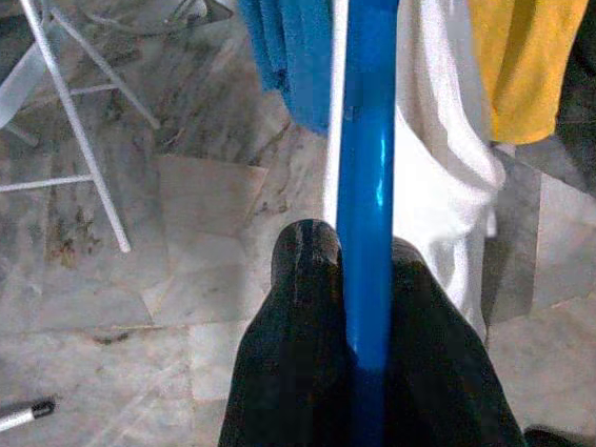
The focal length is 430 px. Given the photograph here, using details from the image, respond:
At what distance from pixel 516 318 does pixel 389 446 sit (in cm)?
81.5

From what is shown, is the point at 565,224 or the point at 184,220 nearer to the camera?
the point at 565,224

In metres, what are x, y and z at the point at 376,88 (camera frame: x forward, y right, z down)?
(0.078, 0.014, -0.025)

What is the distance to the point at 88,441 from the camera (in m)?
0.792

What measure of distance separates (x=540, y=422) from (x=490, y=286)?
0.241 m

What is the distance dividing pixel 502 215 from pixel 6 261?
3.744 ft

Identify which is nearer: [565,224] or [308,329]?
[308,329]

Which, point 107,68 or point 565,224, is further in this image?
point 107,68

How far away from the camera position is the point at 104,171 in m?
1.154

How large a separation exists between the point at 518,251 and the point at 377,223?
2.876 feet

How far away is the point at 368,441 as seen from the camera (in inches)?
2.39

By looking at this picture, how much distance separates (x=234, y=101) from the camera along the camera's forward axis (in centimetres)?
121.9

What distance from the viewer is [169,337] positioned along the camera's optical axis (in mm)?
866

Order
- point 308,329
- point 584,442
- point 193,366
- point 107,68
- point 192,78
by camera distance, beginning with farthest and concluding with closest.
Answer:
point 192,78, point 107,68, point 193,366, point 584,442, point 308,329

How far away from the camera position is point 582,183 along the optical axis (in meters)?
0.885

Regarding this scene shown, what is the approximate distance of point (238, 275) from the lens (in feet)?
2.984

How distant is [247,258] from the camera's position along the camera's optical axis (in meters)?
0.927

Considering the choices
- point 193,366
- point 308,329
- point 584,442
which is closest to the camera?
point 308,329

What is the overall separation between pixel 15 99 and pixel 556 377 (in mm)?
1037

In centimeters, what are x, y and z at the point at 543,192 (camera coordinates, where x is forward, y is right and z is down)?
(89.1, 52.6, -6.5)

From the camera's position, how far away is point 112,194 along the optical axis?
3.622 ft

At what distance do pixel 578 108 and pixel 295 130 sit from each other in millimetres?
686

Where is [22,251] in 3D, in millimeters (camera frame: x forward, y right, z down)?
(1056, -660, 68)
